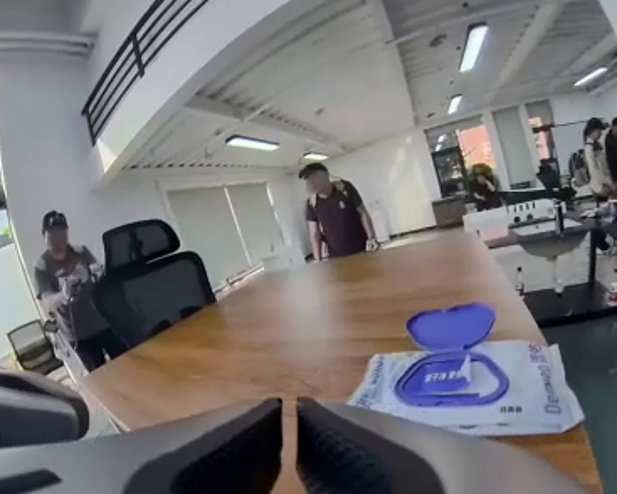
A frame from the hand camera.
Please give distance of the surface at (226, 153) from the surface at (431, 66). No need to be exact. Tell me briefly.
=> About 12 ft, straight-line.
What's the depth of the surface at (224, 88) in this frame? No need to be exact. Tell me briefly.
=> It's 8 ft away.
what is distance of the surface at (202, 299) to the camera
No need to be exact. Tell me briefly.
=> 4 ft, roughly.
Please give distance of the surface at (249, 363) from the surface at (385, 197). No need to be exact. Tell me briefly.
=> Best guess: 19 ft.
